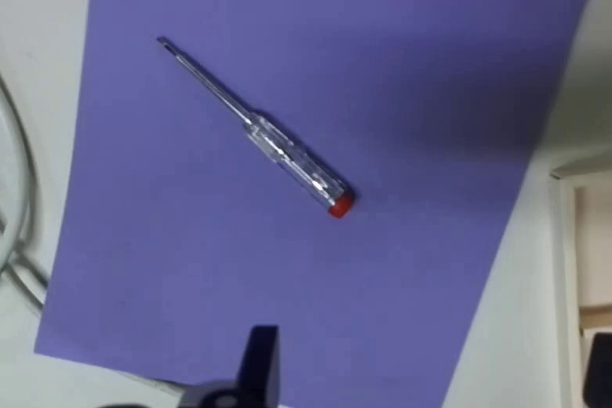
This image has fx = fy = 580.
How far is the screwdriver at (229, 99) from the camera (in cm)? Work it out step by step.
Physical span ≈ 14.0 cm
Edge pixels: (161, 37), (348, 208)
Span in pixels = √((348 - 161)² + (208 - 37)²) = 253 px
Distance = focal length · physical span / span in pixels = 580 · 14.0 / 253 = 32.1 cm
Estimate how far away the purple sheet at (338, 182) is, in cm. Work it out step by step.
Physical span ≈ 25.6 cm
Edge pixels: (78, 121), (506, 222)
Span in pixels = √((506 - 78)² + (222 - 121)²) = 440 px
Distance = focal length · physical span / span in pixels = 580 · 25.6 / 440 = 33.7 cm
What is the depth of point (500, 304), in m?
0.348
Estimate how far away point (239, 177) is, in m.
0.338
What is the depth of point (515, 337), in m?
0.353
